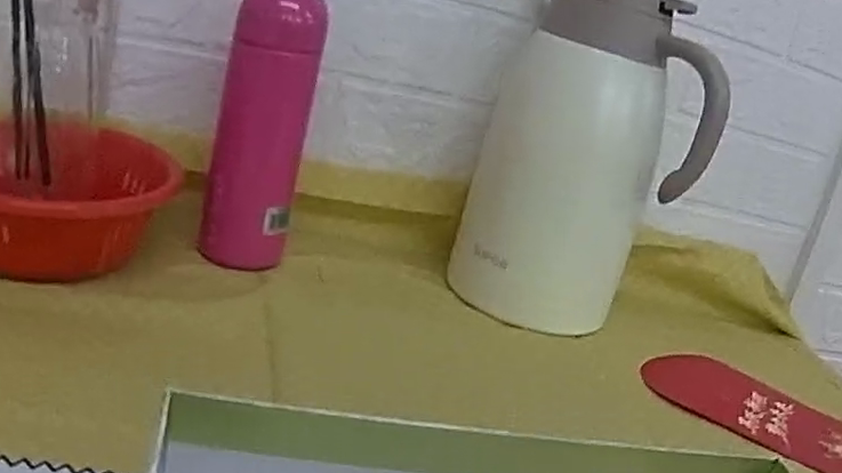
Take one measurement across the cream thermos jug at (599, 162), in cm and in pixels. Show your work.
Physical size ≈ 15.1 cm
Opposite edges: (489, 126), (685, 191)
Size in the image = √((685 − 489)² + (191 − 126)²) = 206 px
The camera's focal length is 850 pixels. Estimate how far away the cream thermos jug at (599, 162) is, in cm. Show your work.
Distance = focal length × physical size / size in the image = 850 × 15.1 / 206 = 62.3 cm
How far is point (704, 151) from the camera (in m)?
0.560
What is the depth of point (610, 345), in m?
0.637
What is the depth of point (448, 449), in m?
0.341
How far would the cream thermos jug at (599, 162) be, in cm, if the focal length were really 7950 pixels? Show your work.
Distance = focal length × physical size / size in the image = 7950 × 15.1 / 206 = 582.7 cm
